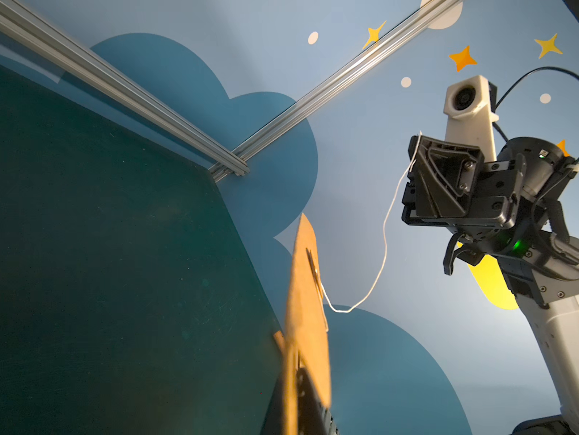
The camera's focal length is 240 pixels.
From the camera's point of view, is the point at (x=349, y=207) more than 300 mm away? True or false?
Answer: true
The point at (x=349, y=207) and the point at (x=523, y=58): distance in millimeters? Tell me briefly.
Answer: It's about 502 mm.
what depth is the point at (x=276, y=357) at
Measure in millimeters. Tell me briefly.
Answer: 545 mm.
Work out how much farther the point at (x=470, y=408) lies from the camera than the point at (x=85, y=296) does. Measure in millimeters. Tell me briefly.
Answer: The point at (x=470, y=408) is 279 mm farther back.
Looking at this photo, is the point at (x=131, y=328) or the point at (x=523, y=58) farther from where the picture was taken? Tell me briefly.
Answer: The point at (x=523, y=58) is further away.
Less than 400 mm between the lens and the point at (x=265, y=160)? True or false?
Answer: false
